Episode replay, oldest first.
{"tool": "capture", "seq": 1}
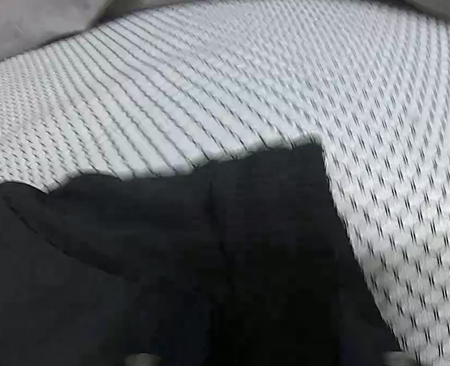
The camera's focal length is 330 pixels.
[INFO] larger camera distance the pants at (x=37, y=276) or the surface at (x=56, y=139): The surface at (x=56, y=139)
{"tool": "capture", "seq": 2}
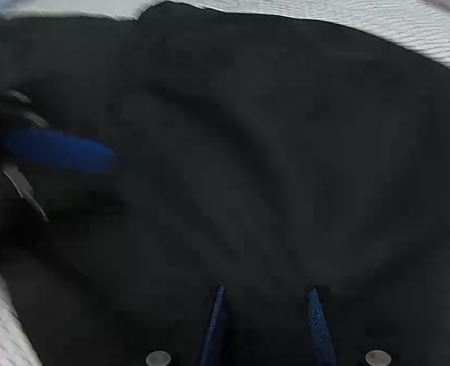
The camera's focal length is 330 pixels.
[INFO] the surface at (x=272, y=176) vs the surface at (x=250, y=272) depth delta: 2 cm
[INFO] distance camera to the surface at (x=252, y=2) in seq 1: 26 cm
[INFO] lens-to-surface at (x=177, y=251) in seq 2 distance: 14 cm
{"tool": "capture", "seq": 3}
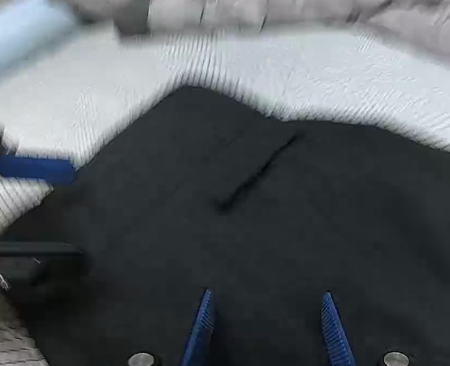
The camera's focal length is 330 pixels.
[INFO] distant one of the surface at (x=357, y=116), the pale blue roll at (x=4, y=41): The pale blue roll at (x=4, y=41)
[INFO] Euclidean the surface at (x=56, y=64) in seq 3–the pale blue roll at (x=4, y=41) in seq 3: 21 cm
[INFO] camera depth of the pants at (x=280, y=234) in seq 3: 19 cm
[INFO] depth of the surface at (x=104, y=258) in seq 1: 15 cm
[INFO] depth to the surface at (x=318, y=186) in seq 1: 15 cm
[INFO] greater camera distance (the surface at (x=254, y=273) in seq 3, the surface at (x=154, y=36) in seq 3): The surface at (x=154, y=36) in seq 3
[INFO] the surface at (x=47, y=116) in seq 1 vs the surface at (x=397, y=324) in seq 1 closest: The surface at (x=397, y=324) in seq 1
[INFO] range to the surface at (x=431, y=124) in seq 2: 17 cm
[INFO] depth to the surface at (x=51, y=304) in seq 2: 13 cm
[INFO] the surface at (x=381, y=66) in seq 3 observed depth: 40 cm
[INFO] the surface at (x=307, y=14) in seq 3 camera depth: 53 cm
